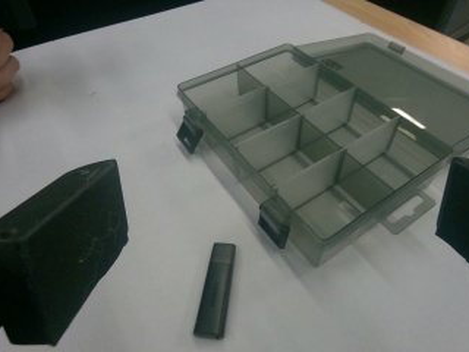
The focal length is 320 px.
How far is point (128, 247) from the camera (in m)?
0.229
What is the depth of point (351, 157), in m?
0.227
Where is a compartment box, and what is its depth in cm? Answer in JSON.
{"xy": [333, 121], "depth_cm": 28.9}
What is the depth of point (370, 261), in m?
0.218
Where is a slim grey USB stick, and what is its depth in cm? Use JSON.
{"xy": [214, 297], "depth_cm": 19.6}
